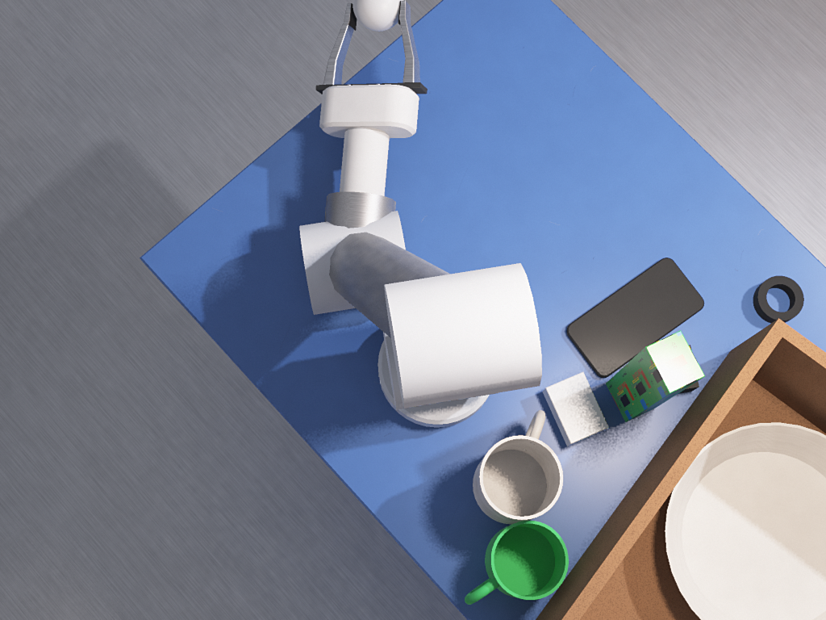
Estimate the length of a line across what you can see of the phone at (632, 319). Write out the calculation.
Actual span ≈ 14.9 cm
Opposite edges: (582, 355), (688, 279)
Span in the image = sqrt((688 - 582)^2 + (355 - 279)^2) = 130 px
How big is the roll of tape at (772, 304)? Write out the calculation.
Actual span ≈ 5.7 cm
Opposite edges: (758, 315), (798, 285)
Span in the image = sqrt((798 - 758)^2 + (315 - 285)^2) = 50 px
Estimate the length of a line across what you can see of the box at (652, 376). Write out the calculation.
Actual span ≈ 5.1 cm
Opposite edges: (640, 352), (666, 401)
Span in the image = sqrt((666 - 640)^2 + (401 - 352)^2) = 55 px
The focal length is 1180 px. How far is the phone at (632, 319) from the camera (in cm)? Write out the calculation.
Distance = focal length * actual span / span in the image = 1180 * 14.9 / 130 = 135.2 cm
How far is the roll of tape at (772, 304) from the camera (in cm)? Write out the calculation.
Distance = focal length * actual span / span in the image = 1180 * 5.7 / 50 = 134.5 cm
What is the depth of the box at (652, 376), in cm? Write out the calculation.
Distance = focal length * actual span / span in the image = 1180 * 5.1 / 55 = 109.4 cm
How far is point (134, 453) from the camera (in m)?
2.001
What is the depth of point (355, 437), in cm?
128.5
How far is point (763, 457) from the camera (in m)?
1.279
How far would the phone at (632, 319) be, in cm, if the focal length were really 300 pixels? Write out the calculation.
Distance = focal length * actual span / span in the image = 300 * 14.9 / 130 = 34.4 cm
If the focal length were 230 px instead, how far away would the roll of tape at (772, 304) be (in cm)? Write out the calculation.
Distance = focal length * actual span / span in the image = 230 * 5.7 / 50 = 26.2 cm
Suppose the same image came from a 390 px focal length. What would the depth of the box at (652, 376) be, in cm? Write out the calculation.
Distance = focal length * actual span / span in the image = 390 * 5.1 / 55 = 36.2 cm
